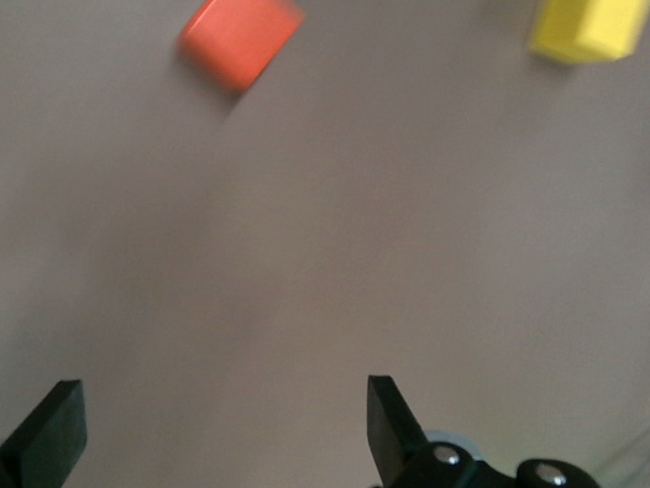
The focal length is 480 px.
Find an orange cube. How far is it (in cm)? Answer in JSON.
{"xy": [242, 24], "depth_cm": 27.2}
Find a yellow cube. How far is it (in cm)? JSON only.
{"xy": [590, 17], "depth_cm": 34.4}
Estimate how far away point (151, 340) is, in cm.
34.8
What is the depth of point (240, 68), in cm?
27.7
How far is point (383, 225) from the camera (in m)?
0.38
